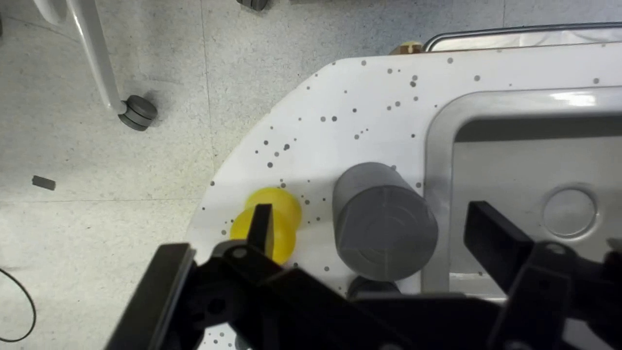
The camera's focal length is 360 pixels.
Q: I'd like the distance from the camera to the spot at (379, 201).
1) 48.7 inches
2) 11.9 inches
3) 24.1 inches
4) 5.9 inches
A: 4
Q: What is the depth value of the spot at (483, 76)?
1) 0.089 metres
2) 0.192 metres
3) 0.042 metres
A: 2
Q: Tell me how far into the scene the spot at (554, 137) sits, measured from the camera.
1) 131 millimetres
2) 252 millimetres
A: 2
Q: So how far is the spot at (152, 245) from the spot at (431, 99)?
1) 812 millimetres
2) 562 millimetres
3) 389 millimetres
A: 1
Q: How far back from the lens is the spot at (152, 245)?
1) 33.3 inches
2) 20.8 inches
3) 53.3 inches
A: 1
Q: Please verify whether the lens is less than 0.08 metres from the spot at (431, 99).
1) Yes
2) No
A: 2
